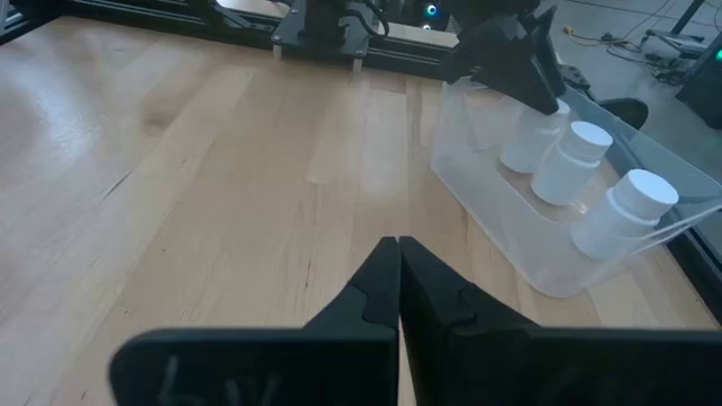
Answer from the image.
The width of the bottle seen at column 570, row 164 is 4.0cm.
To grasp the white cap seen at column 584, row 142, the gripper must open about 3.3cm.
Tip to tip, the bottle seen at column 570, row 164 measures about 7.6cm.
